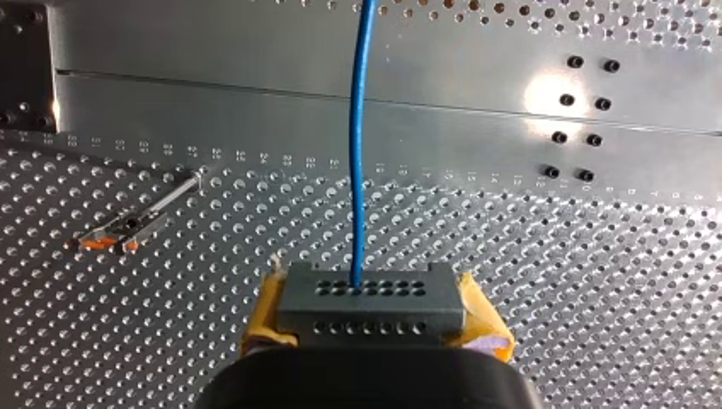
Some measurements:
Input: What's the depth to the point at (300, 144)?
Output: About 17.1 in
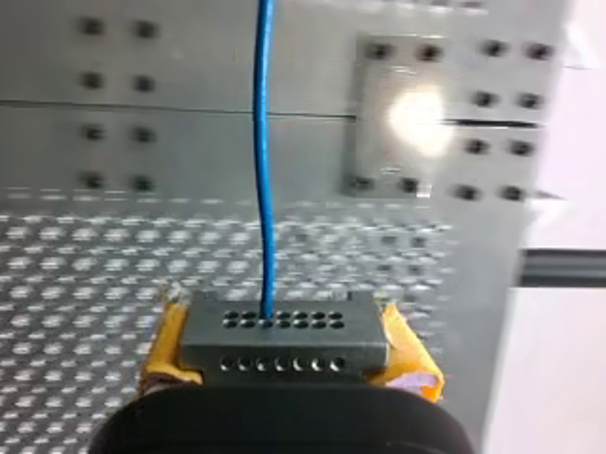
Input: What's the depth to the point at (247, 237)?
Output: About 14.7 in
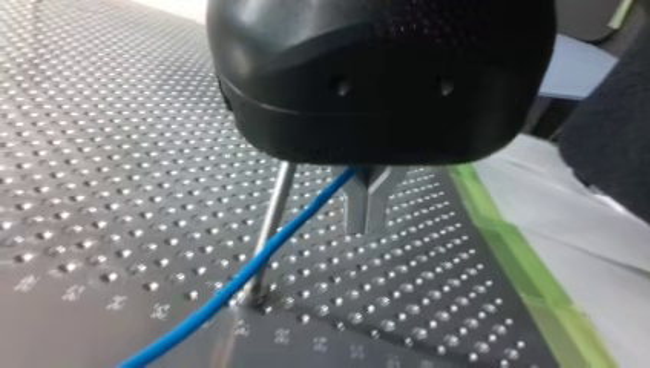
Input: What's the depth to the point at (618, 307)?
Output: About 15.0 in
